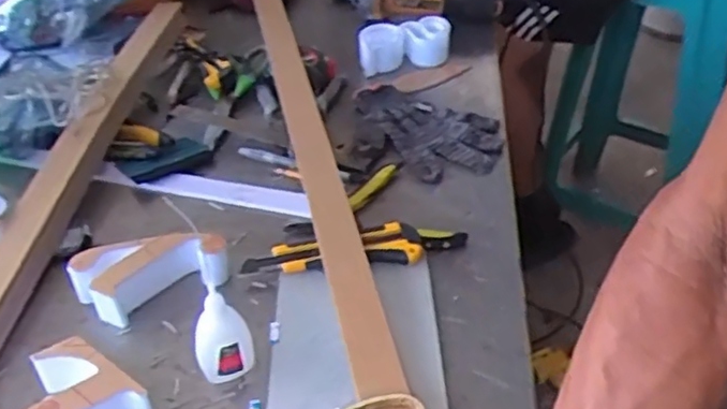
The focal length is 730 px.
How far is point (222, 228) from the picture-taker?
74.4cm

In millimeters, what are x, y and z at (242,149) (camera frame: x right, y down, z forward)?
(-135, -61, 804)

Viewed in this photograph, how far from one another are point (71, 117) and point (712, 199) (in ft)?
2.22

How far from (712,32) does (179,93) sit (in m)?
1.04

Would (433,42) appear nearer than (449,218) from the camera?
No

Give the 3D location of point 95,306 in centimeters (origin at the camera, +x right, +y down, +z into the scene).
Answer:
(-23.4, 8.9, 62.8)

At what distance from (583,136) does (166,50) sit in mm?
1280

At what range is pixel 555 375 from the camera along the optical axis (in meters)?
1.48

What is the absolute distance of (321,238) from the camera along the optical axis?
70.8cm

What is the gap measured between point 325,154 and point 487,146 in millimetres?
185

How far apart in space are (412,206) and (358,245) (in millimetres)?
76

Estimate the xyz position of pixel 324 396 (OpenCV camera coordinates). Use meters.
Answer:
(-0.031, 0.149, 0.571)

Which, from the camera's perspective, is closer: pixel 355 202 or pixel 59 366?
pixel 59 366

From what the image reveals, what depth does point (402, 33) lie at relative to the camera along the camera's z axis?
3.224ft

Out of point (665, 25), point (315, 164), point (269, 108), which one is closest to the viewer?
point (315, 164)

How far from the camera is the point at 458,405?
56.8cm

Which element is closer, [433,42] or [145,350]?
[145,350]

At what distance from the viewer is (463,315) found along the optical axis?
64.5 cm

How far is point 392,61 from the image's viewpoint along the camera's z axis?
0.98 m

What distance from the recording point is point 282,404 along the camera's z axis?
0.56 m

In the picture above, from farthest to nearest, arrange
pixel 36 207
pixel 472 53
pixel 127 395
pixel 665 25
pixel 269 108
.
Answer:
pixel 665 25, pixel 472 53, pixel 269 108, pixel 36 207, pixel 127 395

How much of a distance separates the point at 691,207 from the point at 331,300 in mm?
350

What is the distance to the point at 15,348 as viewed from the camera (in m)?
0.62
